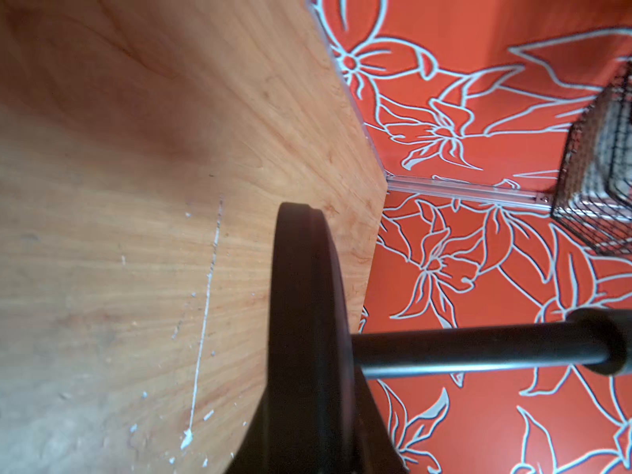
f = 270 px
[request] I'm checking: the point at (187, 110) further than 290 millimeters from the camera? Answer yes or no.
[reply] no
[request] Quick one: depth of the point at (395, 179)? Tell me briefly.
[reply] 771 millimeters, roughly.
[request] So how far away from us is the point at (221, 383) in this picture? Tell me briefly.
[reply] 234 millimeters, roughly.
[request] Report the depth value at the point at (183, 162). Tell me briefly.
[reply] It's roughly 161 millimeters from the lens.
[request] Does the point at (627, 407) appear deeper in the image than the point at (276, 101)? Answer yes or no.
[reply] yes
